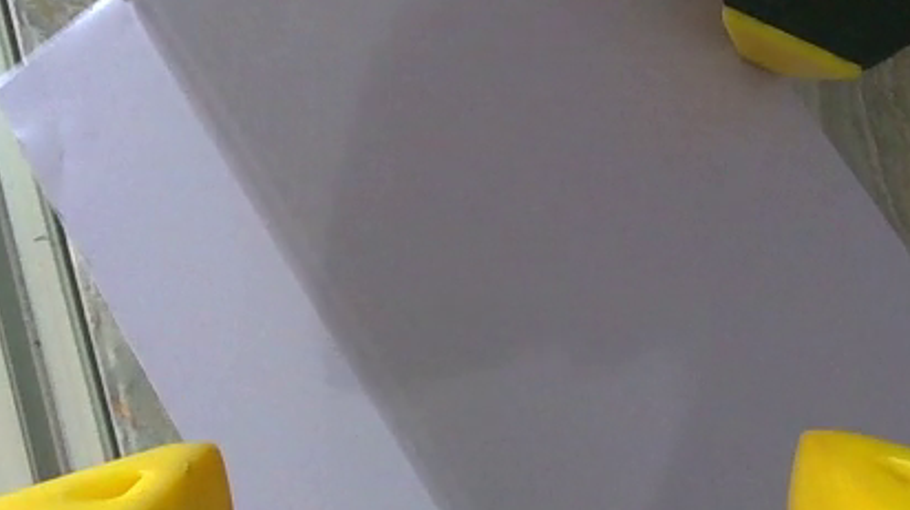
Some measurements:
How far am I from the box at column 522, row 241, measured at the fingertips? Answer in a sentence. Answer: From the end effector fingertips to the box at column 522, row 241 it is 0.091 m.
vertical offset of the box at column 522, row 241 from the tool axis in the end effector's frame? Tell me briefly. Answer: Move 0.023 m down.
